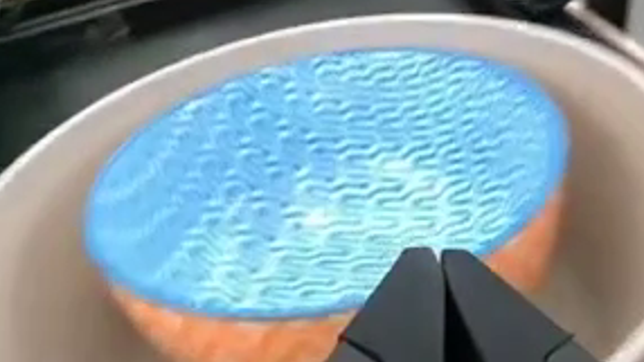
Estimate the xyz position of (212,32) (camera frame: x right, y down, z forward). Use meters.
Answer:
(-0.069, -0.095, 0.465)

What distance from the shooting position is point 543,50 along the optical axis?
214mm

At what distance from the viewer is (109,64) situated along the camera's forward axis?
464 millimetres

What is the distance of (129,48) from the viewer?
47.2cm

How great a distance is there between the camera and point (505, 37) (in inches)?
8.76

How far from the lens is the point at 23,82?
47.4 cm

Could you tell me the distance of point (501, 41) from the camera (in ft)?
0.732

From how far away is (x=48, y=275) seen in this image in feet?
0.664

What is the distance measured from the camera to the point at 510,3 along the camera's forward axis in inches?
15.71

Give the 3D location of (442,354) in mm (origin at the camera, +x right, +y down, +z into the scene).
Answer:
(13, 18, 76)

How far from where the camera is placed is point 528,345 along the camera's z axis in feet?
0.239
